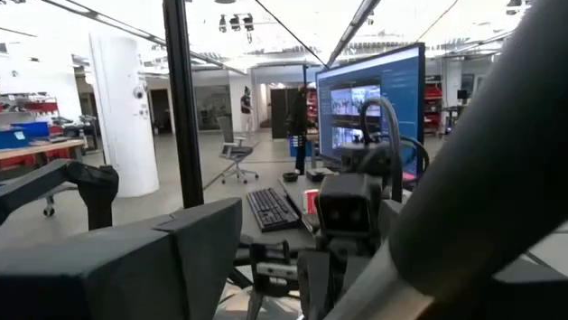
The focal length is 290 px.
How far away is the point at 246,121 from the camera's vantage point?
5.371 metres

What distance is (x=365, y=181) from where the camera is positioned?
26.3cm

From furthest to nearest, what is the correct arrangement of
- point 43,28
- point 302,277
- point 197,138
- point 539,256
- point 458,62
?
point 458,62, point 43,28, point 539,256, point 197,138, point 302,277

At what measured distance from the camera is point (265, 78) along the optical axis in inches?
211.18

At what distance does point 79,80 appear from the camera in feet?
15.864

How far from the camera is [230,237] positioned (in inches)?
3.55

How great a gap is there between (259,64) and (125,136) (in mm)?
2552

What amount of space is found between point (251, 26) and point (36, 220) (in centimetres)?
420.0

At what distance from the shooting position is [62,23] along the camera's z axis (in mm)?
4165

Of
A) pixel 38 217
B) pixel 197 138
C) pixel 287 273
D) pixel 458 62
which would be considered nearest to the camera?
pixel 287 273

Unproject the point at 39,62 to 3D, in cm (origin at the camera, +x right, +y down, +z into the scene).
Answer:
(-382.4, -151.7, 453.2)

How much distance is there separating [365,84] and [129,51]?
411.3cm

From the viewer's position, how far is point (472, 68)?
498.1cm

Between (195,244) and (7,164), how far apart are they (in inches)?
169.74

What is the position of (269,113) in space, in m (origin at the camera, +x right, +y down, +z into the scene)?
(-0.269, -0.862, 5.447)

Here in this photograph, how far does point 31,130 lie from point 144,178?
1501 mm

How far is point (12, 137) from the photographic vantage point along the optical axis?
2.978 metres

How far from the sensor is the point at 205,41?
5.036 m

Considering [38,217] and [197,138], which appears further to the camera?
[38,217]

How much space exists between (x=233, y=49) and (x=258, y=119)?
130.8 cm

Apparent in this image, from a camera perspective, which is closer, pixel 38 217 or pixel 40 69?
pixel 38 217

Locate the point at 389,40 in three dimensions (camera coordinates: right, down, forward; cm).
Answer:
(172.3, -195.3, 477.0)

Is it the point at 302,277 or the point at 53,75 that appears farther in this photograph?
the point at 53,75
